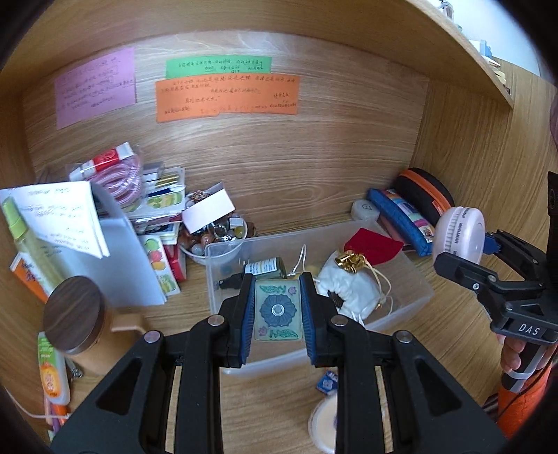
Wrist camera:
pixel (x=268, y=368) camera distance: 188 millimetres
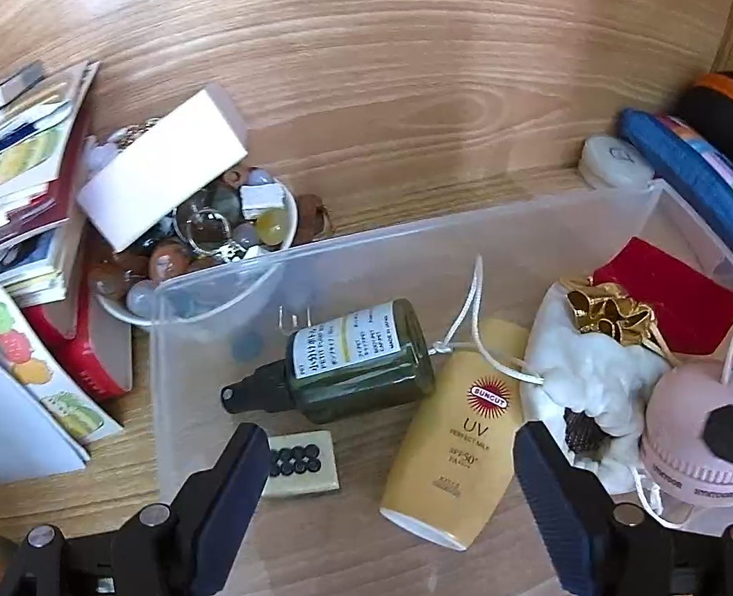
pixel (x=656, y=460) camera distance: 120 millimetres
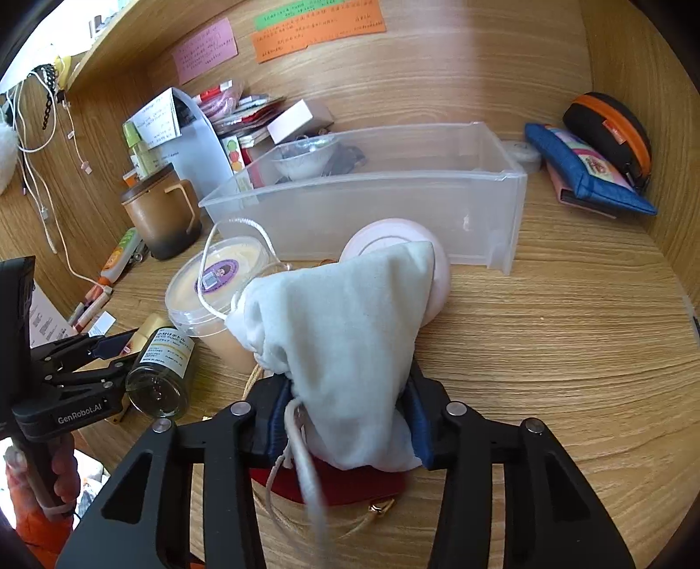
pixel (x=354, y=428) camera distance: 86 millimetres
